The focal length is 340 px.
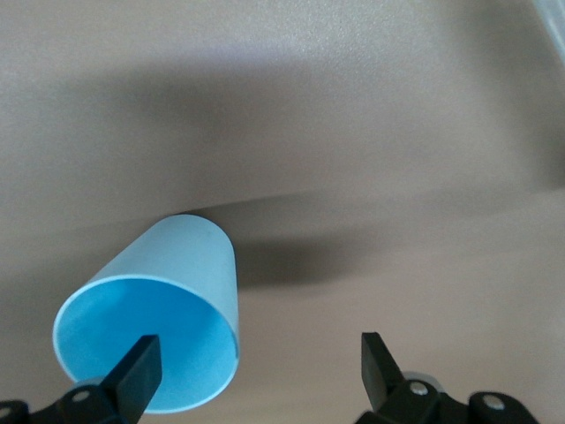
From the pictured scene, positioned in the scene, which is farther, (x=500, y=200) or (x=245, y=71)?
(x=500, y=200)

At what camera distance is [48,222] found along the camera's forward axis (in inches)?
8.08

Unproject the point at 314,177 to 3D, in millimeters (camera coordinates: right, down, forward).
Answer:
(18, -21, 201)

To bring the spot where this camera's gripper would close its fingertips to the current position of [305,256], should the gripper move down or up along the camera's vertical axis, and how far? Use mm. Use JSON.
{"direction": "up", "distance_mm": 32}

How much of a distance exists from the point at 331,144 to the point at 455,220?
9.6 centimetres

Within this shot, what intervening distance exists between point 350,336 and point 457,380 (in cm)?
10.3

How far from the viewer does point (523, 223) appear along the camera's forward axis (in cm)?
21.9

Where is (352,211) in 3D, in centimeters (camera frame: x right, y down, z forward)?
(4.2, -0.1, 21.1)

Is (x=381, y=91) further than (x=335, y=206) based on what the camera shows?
No

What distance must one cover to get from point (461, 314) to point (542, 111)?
5.60 inches

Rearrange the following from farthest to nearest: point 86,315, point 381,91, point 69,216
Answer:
point 69,216 > point 381,91 > point 86,315

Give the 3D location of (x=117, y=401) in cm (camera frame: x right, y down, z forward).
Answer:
(-5.5, 6.2, 11.1)

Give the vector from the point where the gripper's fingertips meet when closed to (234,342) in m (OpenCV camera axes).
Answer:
(-0.011, -0.005, -0.018)

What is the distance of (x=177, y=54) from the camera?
6.76 inches

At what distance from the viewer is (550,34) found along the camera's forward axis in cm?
17.6

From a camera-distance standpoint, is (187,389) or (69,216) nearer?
(187,389)

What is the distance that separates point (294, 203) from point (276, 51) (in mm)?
84

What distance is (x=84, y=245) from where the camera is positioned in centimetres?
21.3

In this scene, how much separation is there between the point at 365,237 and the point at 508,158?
0.096 metres

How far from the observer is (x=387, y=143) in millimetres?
195

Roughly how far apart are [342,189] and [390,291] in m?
0.084

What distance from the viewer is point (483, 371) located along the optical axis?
0.883ft

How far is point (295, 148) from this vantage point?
19.4 centimetres

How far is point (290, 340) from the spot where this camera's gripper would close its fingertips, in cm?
9.2

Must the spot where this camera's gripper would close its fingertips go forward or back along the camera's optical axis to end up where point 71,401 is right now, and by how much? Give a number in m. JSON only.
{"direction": "back", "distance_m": 0.064}

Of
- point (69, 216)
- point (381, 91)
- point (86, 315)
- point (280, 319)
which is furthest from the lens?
point (280, 319)

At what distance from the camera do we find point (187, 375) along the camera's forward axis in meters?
0.169
